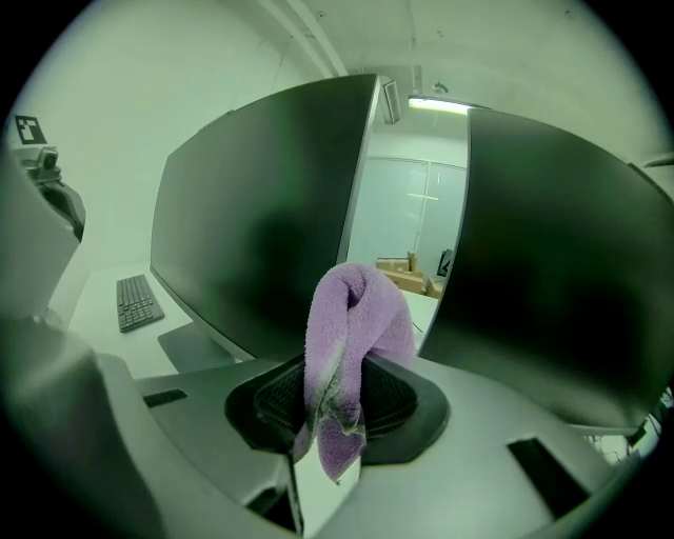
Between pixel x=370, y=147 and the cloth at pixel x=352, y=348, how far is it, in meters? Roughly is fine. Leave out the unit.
3.10

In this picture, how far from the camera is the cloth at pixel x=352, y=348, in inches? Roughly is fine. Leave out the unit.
3

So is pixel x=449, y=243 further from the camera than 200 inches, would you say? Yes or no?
no

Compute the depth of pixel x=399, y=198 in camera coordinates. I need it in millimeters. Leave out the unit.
2310

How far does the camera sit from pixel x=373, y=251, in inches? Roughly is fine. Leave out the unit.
103

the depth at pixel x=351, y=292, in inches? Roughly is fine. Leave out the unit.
4

